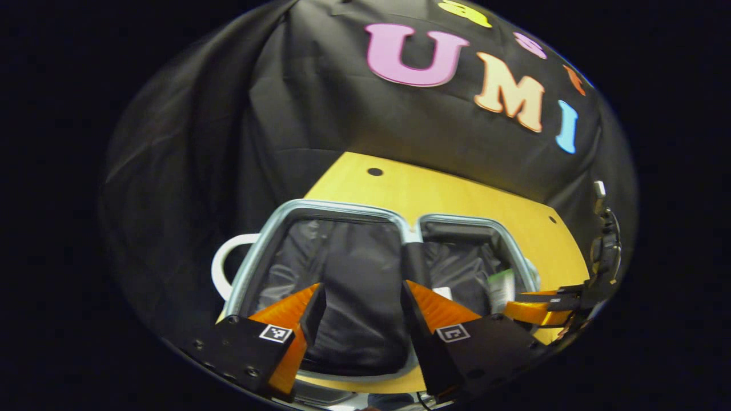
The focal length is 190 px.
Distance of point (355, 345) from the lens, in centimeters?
16.1 cm
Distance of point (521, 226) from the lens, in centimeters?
43.7 cm
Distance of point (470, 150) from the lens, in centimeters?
55.4 cm
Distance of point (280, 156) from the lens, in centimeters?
65.5 cm
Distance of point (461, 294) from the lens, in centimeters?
25.4 cm
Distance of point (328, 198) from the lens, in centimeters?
44.2 cm
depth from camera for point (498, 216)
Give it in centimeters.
46.6 cm
